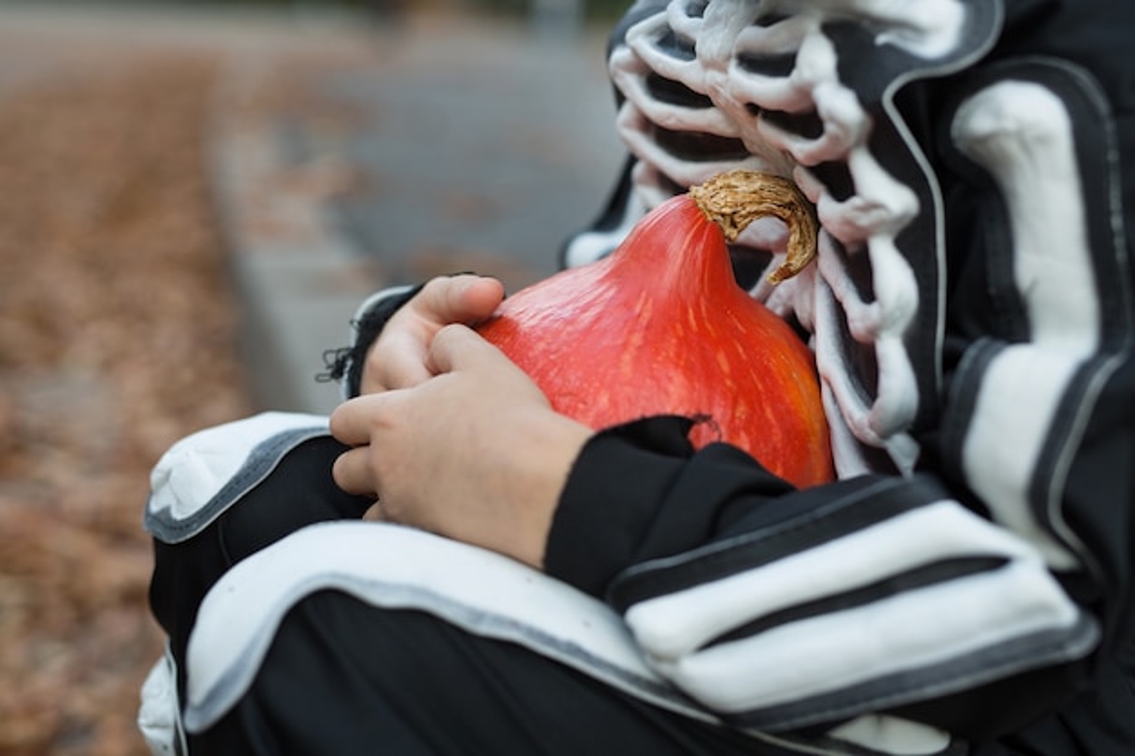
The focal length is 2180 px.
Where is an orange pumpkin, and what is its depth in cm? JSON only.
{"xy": [679, 336], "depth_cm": 96.5}
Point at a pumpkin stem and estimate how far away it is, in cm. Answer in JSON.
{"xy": [756, 203], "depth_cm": 96.9}
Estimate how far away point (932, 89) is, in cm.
86.4
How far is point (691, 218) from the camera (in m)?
0.990
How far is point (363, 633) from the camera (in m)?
0.860
